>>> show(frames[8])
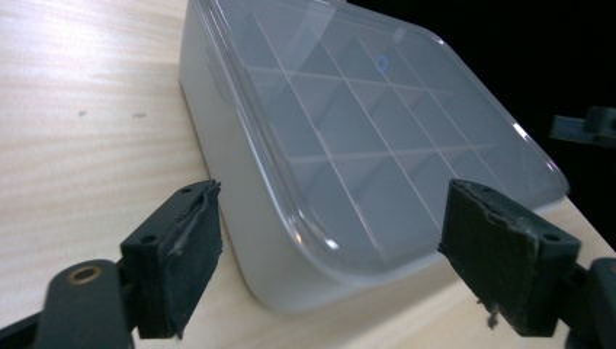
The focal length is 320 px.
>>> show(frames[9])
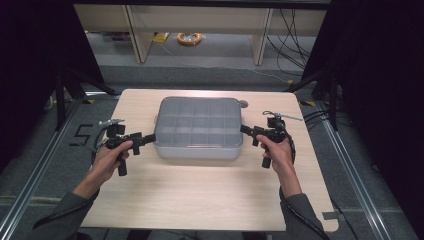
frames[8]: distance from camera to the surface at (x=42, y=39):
0.217 m
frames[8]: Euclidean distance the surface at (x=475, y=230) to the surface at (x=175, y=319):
0.077 m
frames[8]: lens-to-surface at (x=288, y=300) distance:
0.166 m
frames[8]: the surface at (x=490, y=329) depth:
0.263 m
